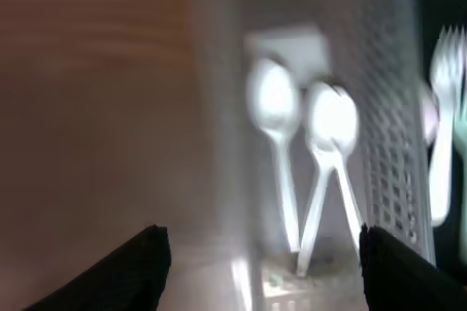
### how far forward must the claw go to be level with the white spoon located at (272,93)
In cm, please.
about 21 cm

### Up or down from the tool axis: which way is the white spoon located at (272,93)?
down

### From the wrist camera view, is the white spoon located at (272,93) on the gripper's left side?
no

